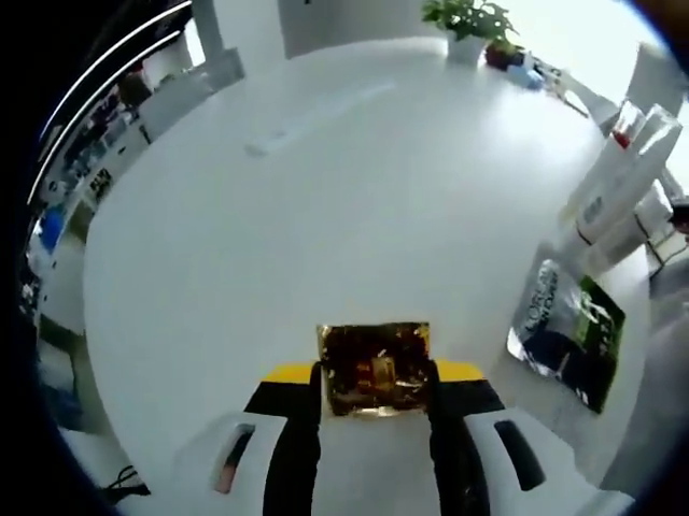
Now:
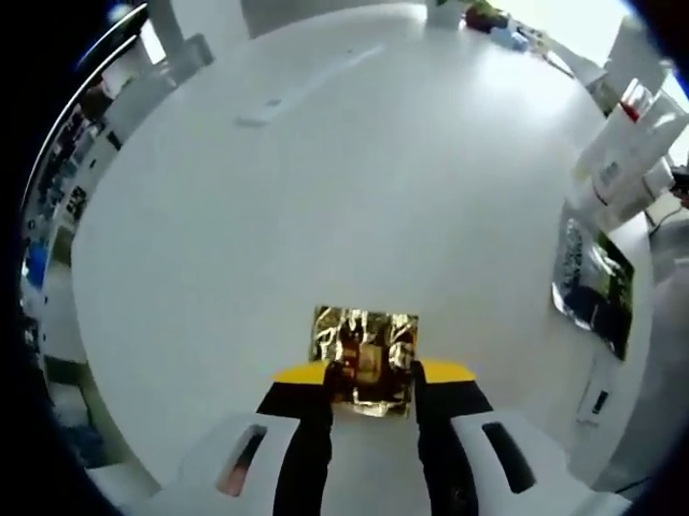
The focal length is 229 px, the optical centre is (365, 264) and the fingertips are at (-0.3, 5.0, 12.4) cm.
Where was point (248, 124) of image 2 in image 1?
[257, 151]
